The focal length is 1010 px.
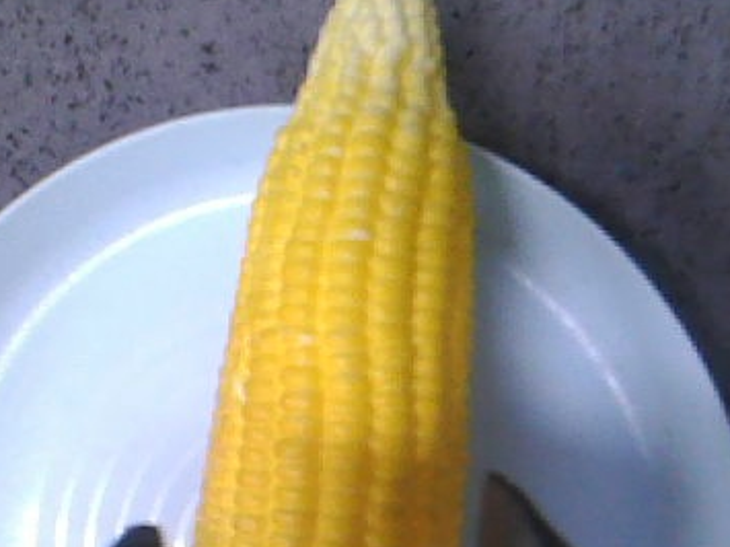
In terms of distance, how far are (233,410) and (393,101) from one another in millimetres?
61

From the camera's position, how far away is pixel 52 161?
0.24 meters

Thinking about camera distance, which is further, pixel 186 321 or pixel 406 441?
pixel 186 321

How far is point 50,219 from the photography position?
0.22 metres

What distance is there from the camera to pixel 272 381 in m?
0.16

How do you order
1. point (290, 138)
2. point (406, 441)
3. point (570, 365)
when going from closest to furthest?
point (406, 441) → point (290, 138) → point (570, 365)

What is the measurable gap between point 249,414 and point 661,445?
83 millimetres

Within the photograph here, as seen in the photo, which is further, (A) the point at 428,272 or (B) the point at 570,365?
(B) the point at 570,365

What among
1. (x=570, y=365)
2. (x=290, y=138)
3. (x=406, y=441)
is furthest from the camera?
(x=570, y=365)

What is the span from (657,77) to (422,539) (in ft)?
0.38

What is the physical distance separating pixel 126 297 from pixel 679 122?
12.5 cm

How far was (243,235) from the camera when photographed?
22.4cm

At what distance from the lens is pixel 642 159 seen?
219 millimetres

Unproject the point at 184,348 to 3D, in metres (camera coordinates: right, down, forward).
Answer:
(-0.040, 0.017, 0.223)

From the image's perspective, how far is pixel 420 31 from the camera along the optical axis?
0.610 feet

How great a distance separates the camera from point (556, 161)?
221 mm

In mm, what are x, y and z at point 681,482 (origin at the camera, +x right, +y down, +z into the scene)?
(60, 40, 196)

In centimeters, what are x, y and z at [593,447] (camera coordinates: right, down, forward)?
(4.6, 3.5, 20.6)

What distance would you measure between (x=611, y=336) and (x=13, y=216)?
0.13m

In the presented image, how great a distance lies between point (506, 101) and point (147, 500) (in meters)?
0.12

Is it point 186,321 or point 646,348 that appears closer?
point 646,348

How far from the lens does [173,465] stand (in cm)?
21.9

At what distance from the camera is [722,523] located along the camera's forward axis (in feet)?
0.62
